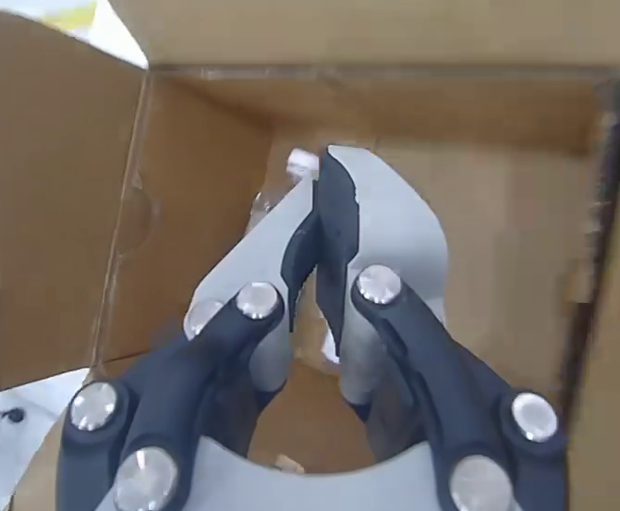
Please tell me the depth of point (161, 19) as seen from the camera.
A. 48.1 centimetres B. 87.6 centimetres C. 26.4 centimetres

C

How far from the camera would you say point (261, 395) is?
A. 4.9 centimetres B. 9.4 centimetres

B

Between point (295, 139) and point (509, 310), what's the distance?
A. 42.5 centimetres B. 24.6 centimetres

B

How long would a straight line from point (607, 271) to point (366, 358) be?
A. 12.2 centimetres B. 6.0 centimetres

A

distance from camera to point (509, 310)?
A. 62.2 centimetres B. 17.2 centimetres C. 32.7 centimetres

C

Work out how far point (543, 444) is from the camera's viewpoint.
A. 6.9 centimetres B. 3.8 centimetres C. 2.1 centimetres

A

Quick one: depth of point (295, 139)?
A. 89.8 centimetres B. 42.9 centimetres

B

